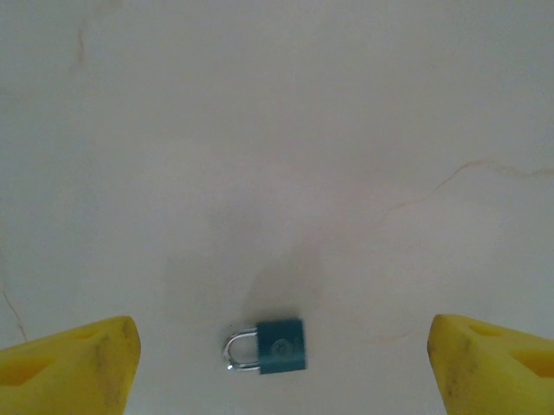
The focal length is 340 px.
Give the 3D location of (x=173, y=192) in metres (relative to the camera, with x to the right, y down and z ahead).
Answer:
(-0.053, -0.008, 0.175)

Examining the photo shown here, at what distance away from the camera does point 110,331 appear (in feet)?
0.27

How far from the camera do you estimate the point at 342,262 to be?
0.603ft

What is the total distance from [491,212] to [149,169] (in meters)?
0.19

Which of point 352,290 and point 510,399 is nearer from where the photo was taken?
point 510,399

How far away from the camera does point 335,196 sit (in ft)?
0.61

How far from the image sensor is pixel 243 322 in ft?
0.58

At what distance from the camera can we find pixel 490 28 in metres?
0.20

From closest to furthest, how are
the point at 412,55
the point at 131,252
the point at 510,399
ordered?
the point at 510,399
the point at 131,252
the point at 412,55

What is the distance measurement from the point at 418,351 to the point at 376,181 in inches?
3.84

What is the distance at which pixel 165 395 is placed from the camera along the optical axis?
0.17 metres

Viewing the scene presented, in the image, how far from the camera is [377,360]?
0.18m

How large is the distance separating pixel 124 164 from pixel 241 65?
8.0 cm

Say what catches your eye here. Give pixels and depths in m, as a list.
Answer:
- small blue padlock (281, 347): 0.170 m

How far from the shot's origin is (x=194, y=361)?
0.567ft

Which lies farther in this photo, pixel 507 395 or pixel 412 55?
pixel 412 55

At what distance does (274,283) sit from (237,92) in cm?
10.3

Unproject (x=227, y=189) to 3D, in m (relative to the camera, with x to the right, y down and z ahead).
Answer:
(-0.026, -0.009, 0.178)
